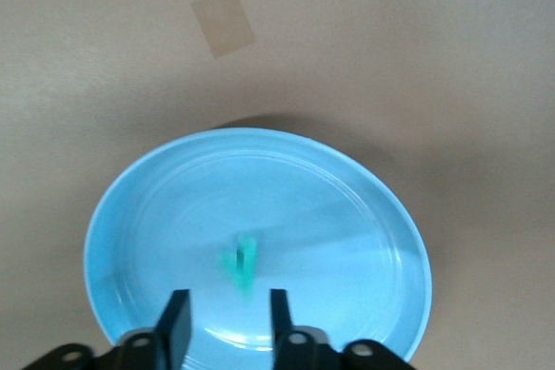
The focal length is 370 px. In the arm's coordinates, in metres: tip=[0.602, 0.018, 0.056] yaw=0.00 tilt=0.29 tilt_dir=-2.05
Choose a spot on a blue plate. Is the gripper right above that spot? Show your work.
Blue plate: pixel (260, 252)
Where the gripper would land: (249, 243)
Gap right in the picture ~ 0.007 m
Gap up in the picture ~ -0.007 m
Picture right, in the arm's axes = (cos(yaw), sin(yaw)) = (cos(0.00), sin(0.00)) = (1.000, 0.000)
Picture up, in the arm's axes = (-sin(yaw), cos(yaw)) = (0.000, 1.000)
Move = gap right * picture right + gap up * picture up = 0.007 * (1.000, 0.000) + (-0.007) * (0.000, 1.000) = (0.007, -0.007) m
Target = tip + move = (0.602, 0.018) + (0.007, -0.007) = (0.609, 0.011) m
Distance to move = sqrt(0.007**2 + (-0.007)**2) = 0.010 m
Lined up (within 0.02 m)? 0.010 < 0.02, so yes
